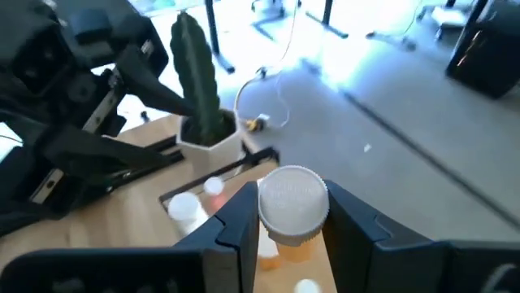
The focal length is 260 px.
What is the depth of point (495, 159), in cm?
173.2
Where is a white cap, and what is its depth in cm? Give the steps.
Location: (293, 194)
Edges: (293, 166), (293, 246)
Span in pixels = 246 − 166 = 80 px
Physical span ≈ 2.8 cm
Distance = focal length × physical span / span in pixels = 260 × 2.8 / 80 = 9.1 cm
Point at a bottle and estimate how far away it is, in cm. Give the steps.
Location: (187, 212)
Edges: (174, 220), (199, 202)
Span in pixels = √((199 − 174)² + (220 − 202)²) = 31 px
Physical span ≈ 3.6 cm
Distance = focal length × physical span / span in pixels = 260 × 3.6 / 31 = 30.2 cm
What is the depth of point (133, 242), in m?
0.529
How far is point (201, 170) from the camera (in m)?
0.580
